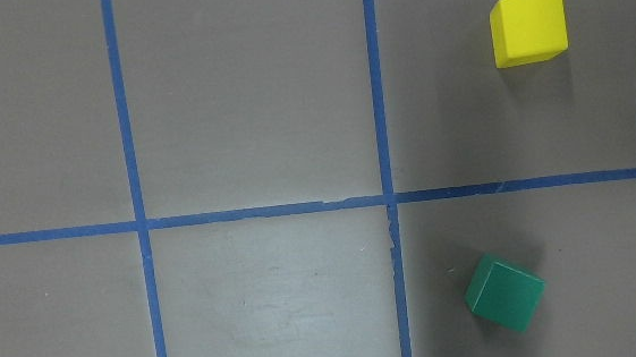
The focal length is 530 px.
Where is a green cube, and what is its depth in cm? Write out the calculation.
Position in the image: (505, 292)
Edge pixels: (471, 279), (535, 307)
Apparent size = sqrt((535 - 471)**2 + (307 - 279)**2) = 70 px
Actual size ~ 6.0 cm
Depth = focal length * actual size / apparent size = 530 * 6.0 / 70 = 45.4 cm
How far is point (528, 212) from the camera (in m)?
0.492
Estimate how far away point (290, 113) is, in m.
0.489
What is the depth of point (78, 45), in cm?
48.8
